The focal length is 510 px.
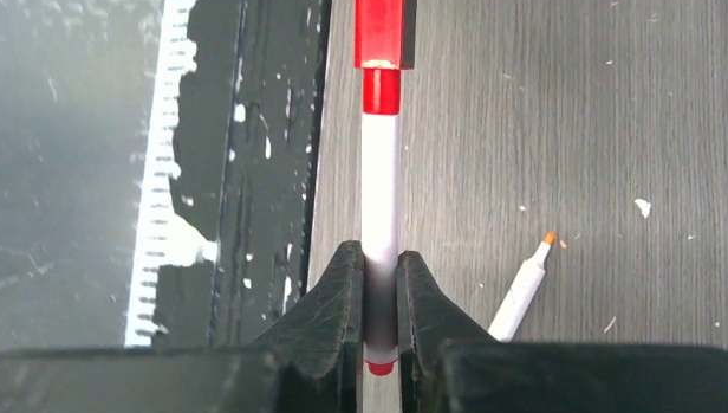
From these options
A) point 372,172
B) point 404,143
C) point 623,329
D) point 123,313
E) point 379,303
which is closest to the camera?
point 379,303

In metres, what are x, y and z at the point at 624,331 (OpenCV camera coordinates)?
(0.137, 0.066, 0.260)

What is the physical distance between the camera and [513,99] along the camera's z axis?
29.3cm

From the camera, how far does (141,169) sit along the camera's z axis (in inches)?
14.56

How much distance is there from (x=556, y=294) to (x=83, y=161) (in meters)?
0.342

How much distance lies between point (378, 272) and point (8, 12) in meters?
0.464

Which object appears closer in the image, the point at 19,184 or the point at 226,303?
the point at 226,303

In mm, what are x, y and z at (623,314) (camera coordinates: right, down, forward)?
(137, 57, 261)

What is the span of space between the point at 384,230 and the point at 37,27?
1.388ft

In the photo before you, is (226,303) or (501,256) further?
(226,303)

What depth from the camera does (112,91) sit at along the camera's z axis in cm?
38.6

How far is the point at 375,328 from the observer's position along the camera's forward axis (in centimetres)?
9.4

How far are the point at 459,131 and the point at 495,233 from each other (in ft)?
0.210

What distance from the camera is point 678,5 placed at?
0.879ft

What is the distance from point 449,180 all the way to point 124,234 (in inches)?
9.11

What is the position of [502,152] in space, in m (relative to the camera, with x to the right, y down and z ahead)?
(0.081, -0.031, 0.292)

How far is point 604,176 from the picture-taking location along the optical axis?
272mm

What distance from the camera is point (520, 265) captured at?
28.1 centimetres

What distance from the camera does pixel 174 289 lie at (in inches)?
13.74

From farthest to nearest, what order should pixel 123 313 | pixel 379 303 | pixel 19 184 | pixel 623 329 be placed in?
pixel 19 184
pixel 123 313
pixel 623 329
pixel 379 303

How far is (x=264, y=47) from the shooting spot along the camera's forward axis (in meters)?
0.351

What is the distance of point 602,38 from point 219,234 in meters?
0.265
